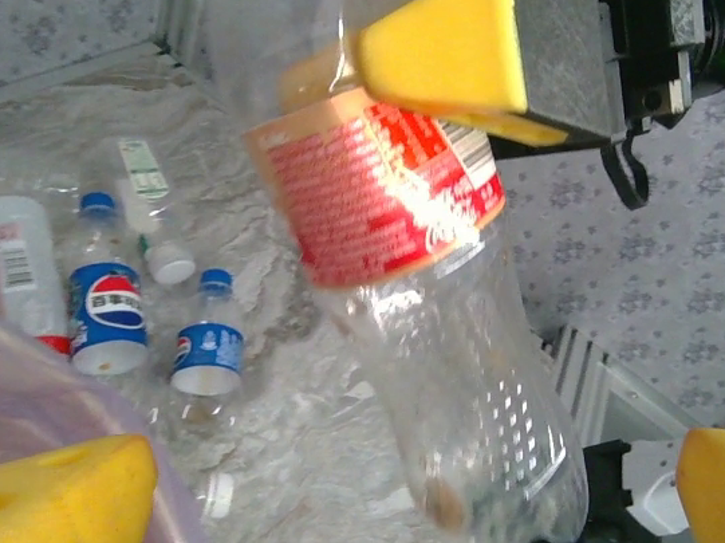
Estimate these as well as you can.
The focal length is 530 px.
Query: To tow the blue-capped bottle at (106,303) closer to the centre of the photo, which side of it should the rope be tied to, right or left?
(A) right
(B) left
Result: A
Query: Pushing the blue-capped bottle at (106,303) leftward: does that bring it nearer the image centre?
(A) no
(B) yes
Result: A
